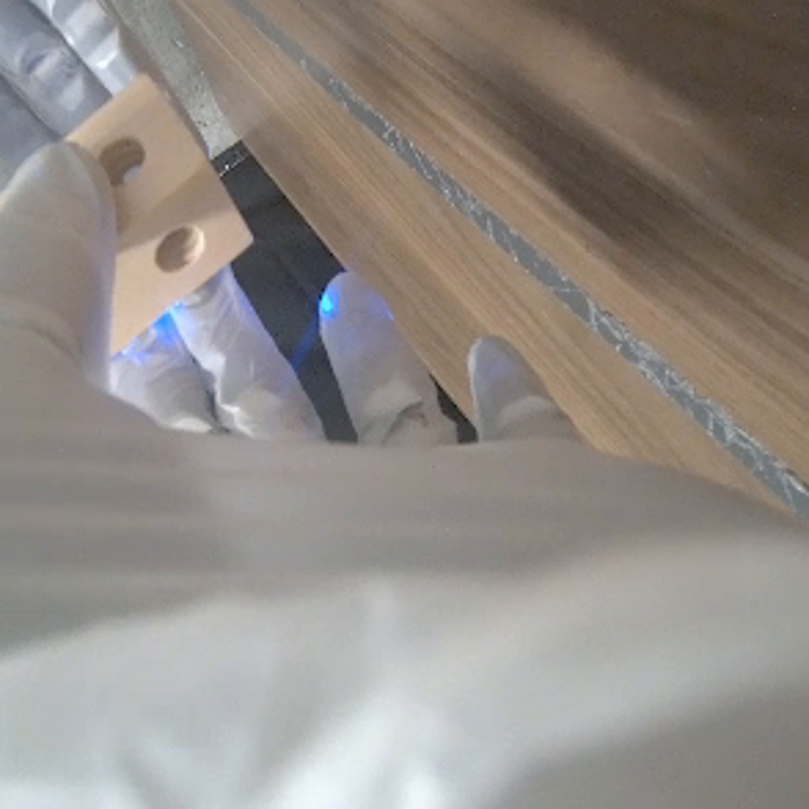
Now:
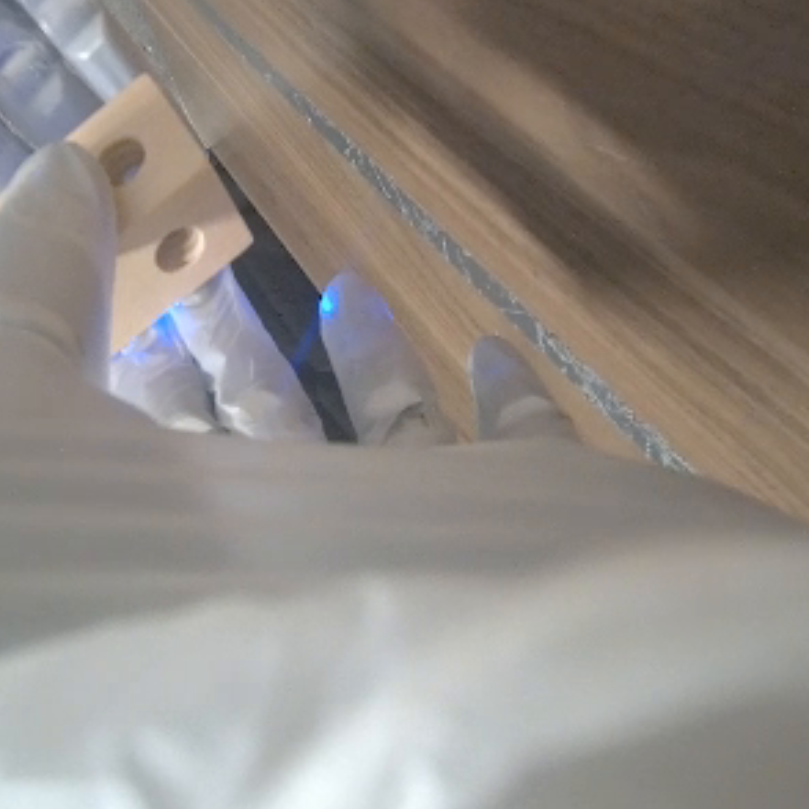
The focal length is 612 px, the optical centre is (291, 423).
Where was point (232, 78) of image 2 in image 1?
[264, 67]
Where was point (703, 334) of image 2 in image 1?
[773, 302]
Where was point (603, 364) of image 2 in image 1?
[662, 339]
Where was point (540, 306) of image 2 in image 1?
[593, 283]
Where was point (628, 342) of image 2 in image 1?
[690, 315]
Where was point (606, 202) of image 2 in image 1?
[667, 170]
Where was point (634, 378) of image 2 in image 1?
[695, 352]
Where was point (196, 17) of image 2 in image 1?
[227, 8]
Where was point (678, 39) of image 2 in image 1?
out of view
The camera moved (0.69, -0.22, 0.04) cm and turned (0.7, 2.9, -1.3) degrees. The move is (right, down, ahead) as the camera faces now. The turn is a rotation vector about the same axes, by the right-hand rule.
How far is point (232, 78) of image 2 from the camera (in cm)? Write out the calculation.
Match in image 1: (264, 67)
Lens distortion: small, but non-square pixels can throw off triangulation
Depth by eye ~ 49.2 cm
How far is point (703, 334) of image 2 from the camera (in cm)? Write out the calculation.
Match in image 1: (773, 302)
Lens distortion: small, but non-square pixels can throw off triangulation
Depth by eye ~ 17.3 cm
